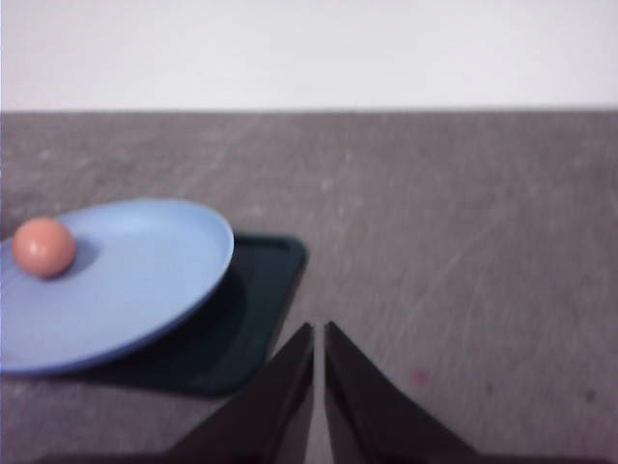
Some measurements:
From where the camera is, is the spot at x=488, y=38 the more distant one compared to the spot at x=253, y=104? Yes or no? No.
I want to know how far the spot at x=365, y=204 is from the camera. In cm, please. 43.2 centimetres.
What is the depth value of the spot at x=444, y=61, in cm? 63.8 centimetres.
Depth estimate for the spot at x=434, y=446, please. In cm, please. 6.7 centimetres.
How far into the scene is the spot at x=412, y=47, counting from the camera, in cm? 63.4 centimetres.
